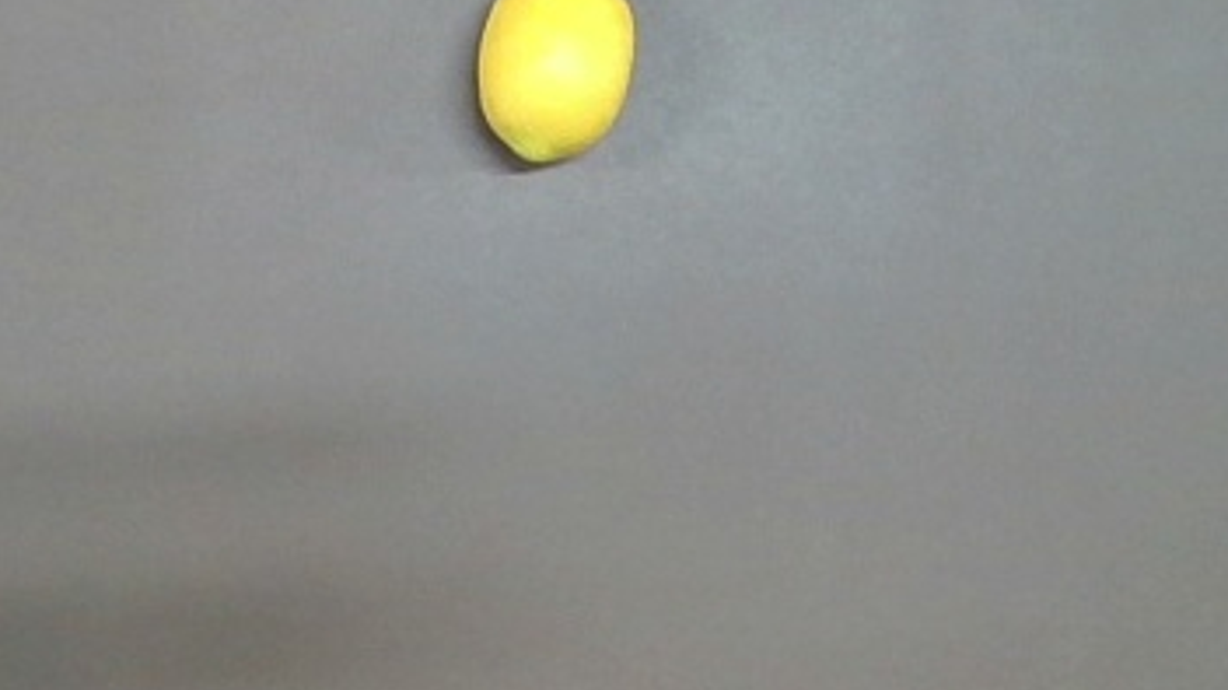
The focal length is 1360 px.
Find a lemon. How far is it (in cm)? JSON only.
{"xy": [558, 29], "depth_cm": 54.0}
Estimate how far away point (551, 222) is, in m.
0.605
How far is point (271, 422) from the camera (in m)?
0.614
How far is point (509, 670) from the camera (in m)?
0.628
